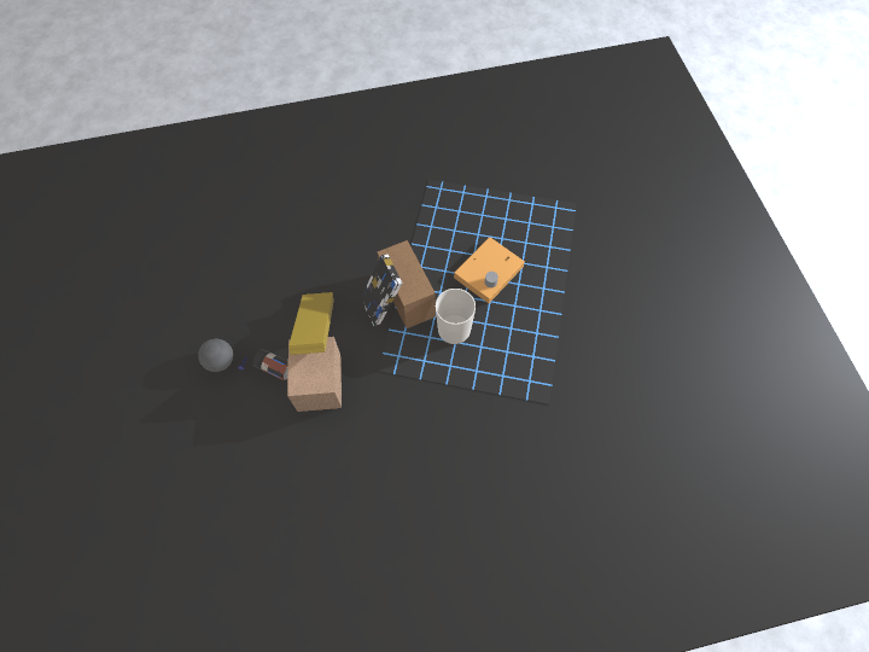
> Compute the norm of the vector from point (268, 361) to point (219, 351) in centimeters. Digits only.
8.2
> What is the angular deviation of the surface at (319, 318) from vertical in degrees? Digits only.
54
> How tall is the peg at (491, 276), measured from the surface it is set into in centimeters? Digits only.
2.0
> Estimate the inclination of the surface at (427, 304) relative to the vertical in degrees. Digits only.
0
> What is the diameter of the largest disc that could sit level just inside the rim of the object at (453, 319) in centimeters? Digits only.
6.4
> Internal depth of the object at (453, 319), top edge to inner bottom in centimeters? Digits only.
8.8
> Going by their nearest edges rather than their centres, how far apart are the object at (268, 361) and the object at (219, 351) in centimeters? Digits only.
3.7
